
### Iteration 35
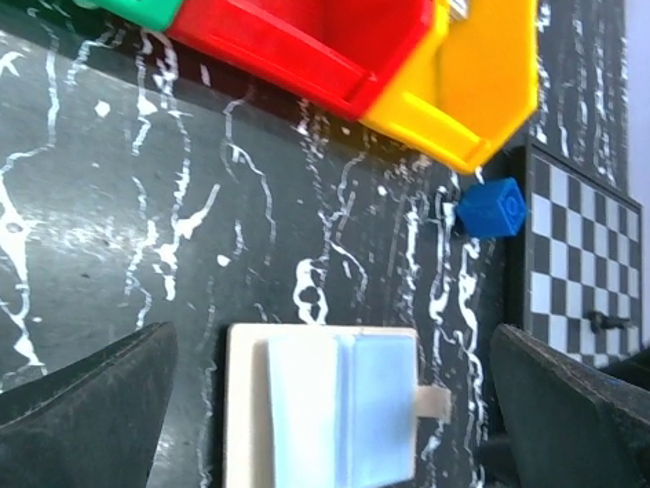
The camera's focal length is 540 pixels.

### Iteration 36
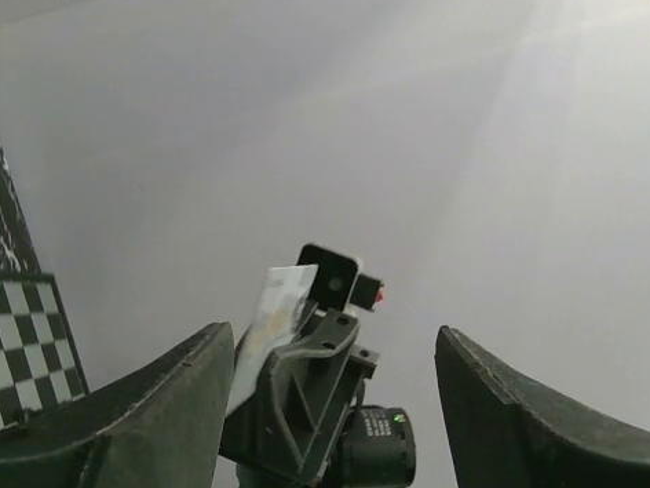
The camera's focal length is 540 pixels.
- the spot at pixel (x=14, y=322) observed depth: 573 mm
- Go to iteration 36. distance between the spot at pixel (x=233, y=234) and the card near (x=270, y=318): 570 mm
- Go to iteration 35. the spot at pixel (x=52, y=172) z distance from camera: 229 mm
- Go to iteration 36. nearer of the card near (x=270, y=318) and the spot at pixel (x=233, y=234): the card near (x=270, y=318)
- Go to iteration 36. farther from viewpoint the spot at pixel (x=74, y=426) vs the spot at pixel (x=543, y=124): the spot at pixel (x=543, y=124)
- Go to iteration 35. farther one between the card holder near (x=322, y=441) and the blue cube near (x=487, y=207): the blue cube
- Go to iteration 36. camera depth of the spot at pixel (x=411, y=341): 732 mm
